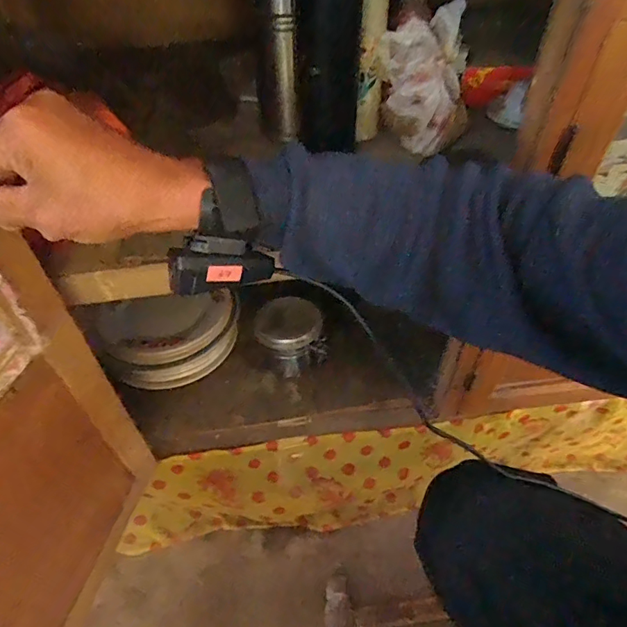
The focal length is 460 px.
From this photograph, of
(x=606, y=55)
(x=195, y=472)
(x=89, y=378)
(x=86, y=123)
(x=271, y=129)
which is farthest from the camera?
(x=195, y=472)

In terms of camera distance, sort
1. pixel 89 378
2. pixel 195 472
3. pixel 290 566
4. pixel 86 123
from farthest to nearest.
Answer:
pixel 290 566, pixel 195 472, pixel 89 378, pixel 86 123

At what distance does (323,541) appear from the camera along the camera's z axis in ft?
2.509

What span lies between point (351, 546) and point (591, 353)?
59.0cm

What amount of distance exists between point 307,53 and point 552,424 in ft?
2.070

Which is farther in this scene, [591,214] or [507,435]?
[507,435]

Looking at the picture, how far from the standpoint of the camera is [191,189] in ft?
0.867

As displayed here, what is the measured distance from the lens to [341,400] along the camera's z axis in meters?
0.693

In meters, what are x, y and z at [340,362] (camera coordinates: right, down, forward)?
(0.039, 0.071, 0.674)

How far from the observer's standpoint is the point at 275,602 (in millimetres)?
719

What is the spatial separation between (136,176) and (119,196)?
0.015m

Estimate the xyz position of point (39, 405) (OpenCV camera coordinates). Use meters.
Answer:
(-0.228, 0.076, 0.385)

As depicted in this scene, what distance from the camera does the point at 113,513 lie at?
1.758 ft

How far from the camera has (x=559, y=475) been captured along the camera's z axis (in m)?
0.853

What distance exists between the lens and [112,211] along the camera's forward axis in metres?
0.260

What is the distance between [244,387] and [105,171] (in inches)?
18.77

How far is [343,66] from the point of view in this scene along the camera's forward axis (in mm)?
487

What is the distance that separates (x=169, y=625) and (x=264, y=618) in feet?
0.457

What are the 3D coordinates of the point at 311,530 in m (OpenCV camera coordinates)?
(-0.004, 0.355, 0.771)

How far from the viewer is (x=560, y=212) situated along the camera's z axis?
0.279 m

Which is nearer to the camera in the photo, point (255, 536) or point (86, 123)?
point (86, 123)

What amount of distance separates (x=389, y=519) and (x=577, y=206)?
66.0 centimetres

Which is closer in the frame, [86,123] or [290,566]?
[86,123]
